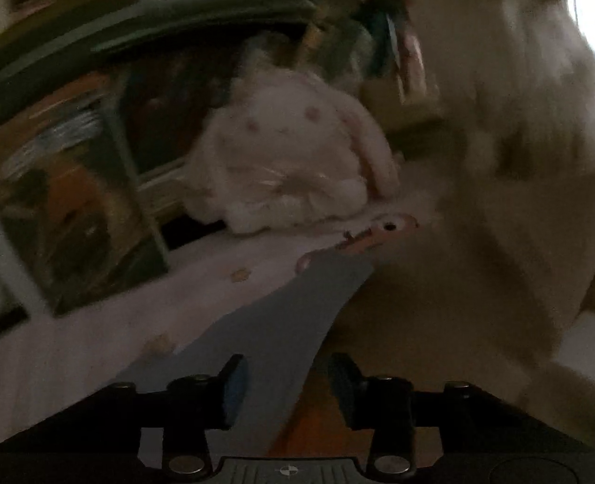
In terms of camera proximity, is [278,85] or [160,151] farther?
[160,151]

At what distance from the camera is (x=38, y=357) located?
0.932 feet

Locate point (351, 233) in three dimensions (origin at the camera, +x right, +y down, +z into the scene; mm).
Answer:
(54, -9, 350)

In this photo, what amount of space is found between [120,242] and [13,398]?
20.4 centimetres

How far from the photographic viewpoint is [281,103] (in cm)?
32.2

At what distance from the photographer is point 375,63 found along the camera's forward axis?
48.7cm

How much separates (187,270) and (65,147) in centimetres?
18.4

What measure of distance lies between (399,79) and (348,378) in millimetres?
497

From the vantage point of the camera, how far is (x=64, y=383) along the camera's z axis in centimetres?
25.0

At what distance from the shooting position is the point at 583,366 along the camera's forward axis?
6.68 inches

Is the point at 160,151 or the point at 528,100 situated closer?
the point at 528,100

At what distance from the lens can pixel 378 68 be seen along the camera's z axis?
0.492 m

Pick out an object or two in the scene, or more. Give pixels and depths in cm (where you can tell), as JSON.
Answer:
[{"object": "large picture book", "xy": [69, 198], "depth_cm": 30.1}, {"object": "tan garment", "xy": [453, 310]}, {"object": "pink-white plush rabbit", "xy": [294, 155], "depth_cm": 33.6}]

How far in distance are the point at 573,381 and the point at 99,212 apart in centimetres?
42.6

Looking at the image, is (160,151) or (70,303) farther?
(160,151)

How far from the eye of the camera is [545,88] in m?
0.256

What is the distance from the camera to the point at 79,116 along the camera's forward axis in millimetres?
280

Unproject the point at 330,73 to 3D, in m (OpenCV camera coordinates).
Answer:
(0.049, -0.246, 0.469)
